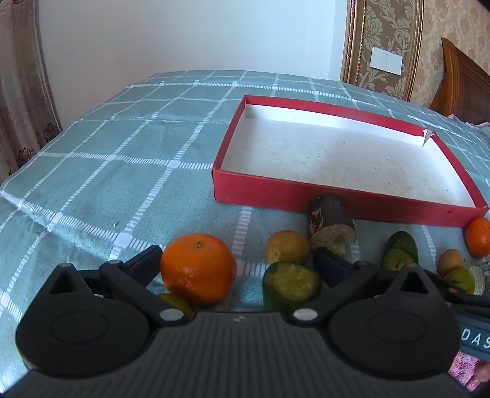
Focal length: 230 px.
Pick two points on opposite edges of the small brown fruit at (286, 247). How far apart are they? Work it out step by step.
True size ≈ 2.9 cm
Opposite edges: (265, 247), (310, 247)
Size in the image = 310 − 265 = 45 px
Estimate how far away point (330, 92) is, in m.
0.464
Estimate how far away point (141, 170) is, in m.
0.230
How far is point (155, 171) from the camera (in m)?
0.229
